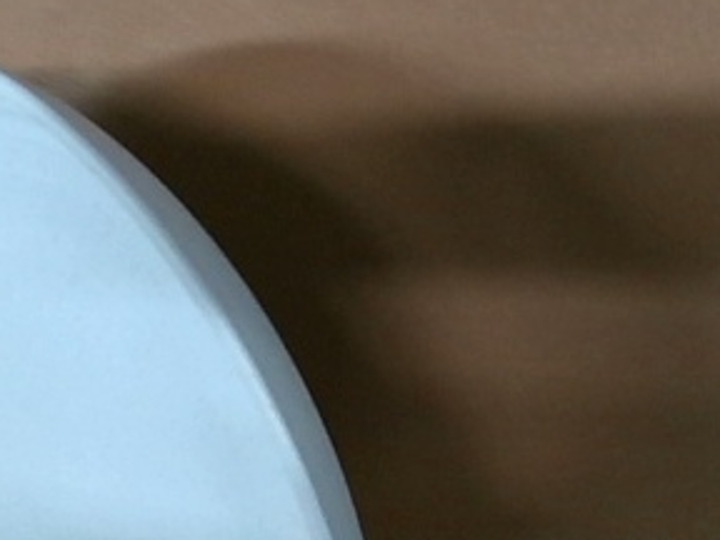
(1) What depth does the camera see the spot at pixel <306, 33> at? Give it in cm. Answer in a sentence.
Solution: The spot at pixel <306, 33> is at a depth of 18.8 cm.
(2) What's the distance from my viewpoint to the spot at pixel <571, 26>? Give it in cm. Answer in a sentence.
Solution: The distance between the lens and the spot at pixel <571, 26> is 16.2 cm.
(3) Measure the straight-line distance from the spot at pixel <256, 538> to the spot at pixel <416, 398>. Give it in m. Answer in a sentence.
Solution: Taking depth into account, the spot at pixel <256, 538> and the spot at pixel <416, 398> are 0.042 m apart.
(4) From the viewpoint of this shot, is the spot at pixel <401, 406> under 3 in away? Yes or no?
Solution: No.
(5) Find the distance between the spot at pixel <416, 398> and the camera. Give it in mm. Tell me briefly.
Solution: The depth of the spot at pixel <416, 398> is 192 mm.
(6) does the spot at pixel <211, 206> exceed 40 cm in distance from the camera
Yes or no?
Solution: No.
